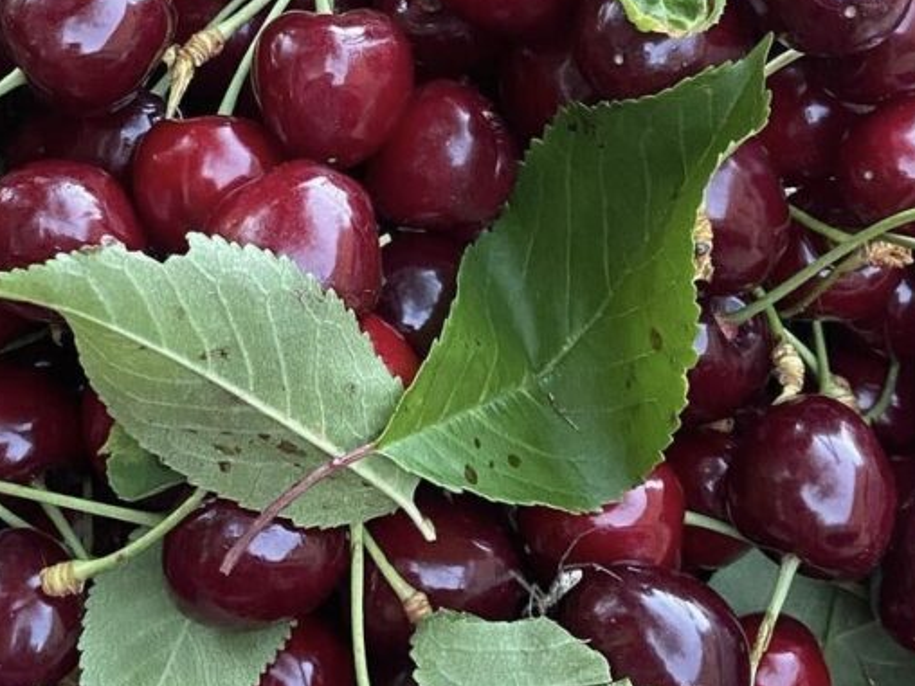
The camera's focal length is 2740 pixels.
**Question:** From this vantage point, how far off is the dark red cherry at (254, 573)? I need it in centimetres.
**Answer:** 34 centimetres.

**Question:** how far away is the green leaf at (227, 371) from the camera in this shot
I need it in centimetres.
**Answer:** 34 centimetres.

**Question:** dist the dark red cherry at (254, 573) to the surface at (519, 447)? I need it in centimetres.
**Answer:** 4 centimetres.

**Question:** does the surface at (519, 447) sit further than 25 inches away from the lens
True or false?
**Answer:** False.

